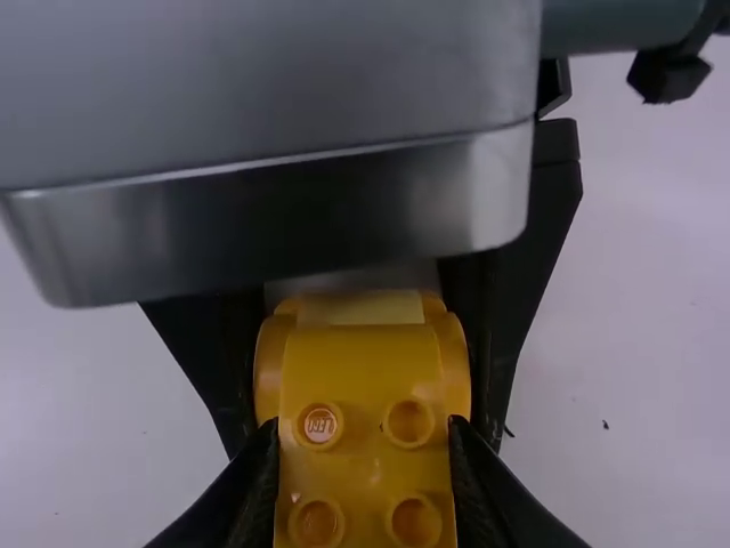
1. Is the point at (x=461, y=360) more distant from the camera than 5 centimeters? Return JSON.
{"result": true}
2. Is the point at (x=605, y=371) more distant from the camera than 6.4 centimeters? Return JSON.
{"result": true}
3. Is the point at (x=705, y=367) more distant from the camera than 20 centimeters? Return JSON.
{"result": false}
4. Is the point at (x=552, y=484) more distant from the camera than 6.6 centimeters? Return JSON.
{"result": true}
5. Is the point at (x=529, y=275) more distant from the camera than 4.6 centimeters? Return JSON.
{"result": true}
